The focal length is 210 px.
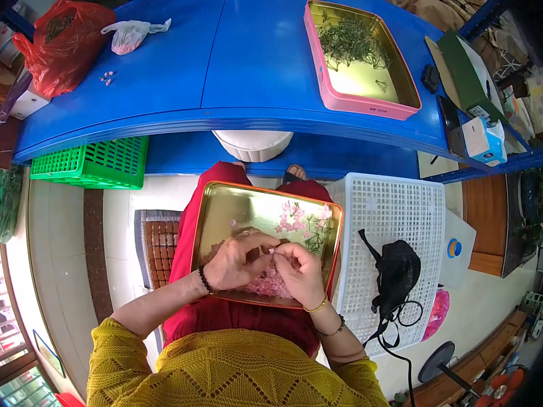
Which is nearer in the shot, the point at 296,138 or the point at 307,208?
the point at 307,208

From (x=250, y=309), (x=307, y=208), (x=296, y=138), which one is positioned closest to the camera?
(x=250, y=309)

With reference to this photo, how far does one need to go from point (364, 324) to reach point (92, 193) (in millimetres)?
1477

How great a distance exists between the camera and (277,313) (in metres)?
0.351

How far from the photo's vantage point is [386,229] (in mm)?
581

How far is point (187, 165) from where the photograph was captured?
2.942ft

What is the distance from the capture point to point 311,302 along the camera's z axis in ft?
0.962

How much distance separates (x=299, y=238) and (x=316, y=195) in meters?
0.134

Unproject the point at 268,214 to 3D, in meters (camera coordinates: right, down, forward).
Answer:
(-0.005, 0.019, 0.383)

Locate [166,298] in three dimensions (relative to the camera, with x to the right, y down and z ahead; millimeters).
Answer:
(-150, 139, 252)

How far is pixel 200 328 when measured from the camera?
29.3 centimetres

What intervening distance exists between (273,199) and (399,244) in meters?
0.413

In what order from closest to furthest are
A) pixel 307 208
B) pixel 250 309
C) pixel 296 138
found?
pixel 250 309, pixel 307 208, pixel 296 138

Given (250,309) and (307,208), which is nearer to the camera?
(250,309)

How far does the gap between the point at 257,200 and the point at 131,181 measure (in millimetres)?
684

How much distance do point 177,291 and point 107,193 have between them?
1.048 meters

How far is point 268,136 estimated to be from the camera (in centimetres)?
63.3

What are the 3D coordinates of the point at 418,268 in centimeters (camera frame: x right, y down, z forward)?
(43.4, 18.7, 47.9)

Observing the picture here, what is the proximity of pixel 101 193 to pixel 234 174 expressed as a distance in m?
1.015

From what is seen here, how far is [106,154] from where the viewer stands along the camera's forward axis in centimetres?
54.9

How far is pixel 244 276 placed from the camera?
0.922 feet

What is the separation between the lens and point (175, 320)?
0.349 metres
